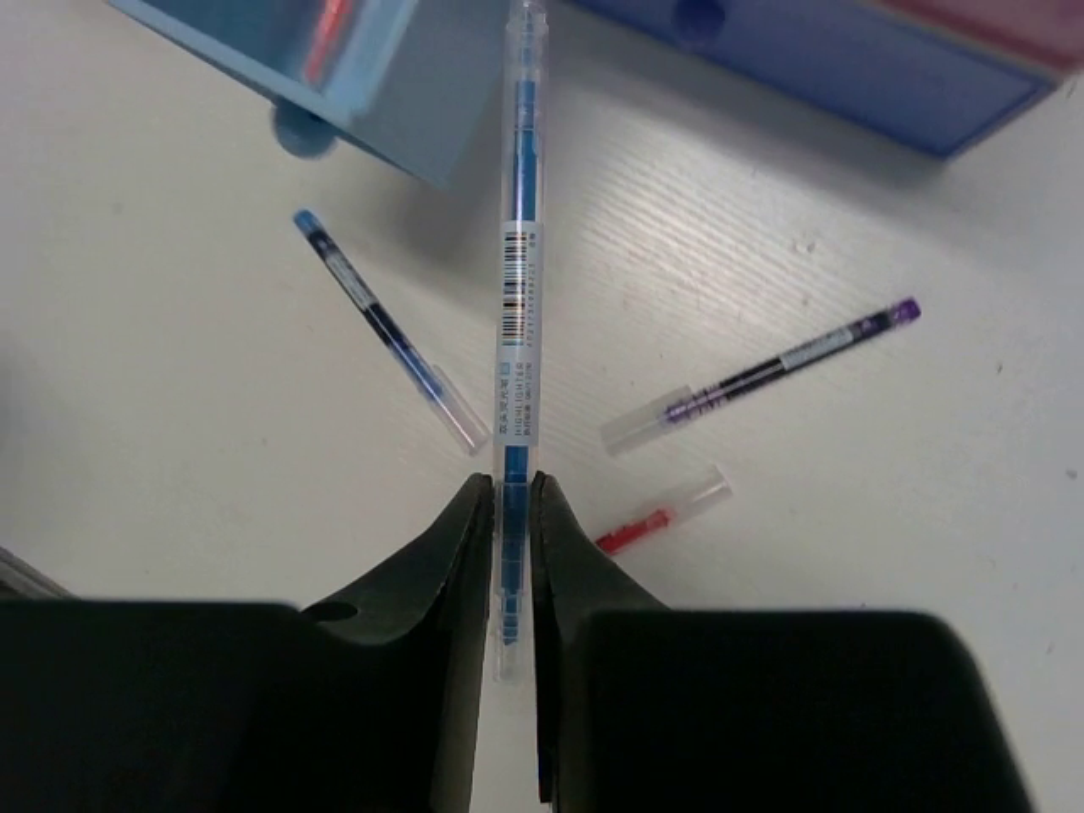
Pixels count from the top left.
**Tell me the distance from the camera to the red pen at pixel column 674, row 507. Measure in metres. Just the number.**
0.30

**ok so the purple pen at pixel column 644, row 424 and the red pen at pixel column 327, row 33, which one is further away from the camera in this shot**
purple pen

